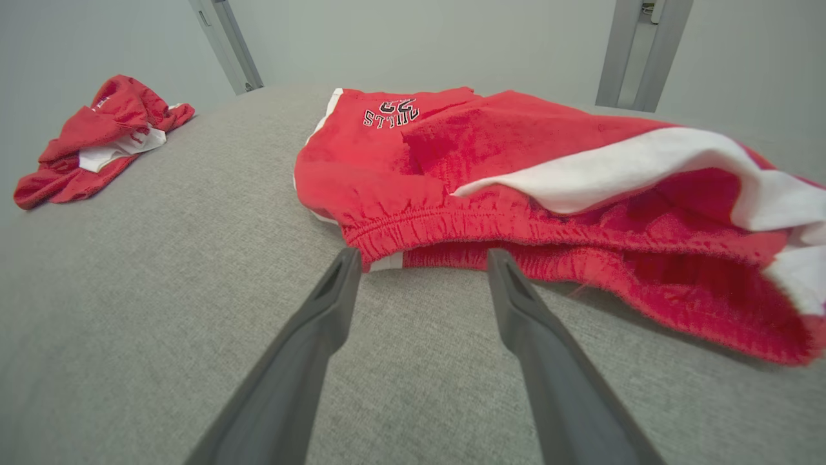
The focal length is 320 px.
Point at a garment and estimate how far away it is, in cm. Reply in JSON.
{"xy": [119, 128], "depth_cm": 34.8}
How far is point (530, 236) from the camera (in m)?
0.14
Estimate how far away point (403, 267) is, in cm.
17.5
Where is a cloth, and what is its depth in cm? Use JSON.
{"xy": [635, 207], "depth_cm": 15.1}
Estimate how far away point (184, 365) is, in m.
0.16
